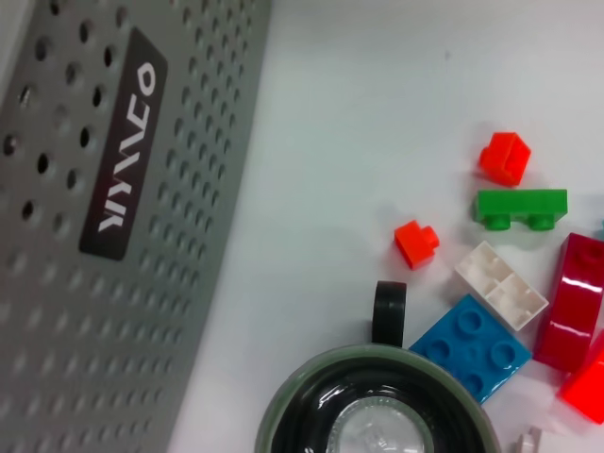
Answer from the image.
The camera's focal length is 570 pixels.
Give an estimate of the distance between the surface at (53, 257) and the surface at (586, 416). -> 7.4 inches
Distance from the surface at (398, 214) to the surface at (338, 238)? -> 1.0 inches
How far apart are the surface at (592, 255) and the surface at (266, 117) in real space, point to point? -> 5.6 inches
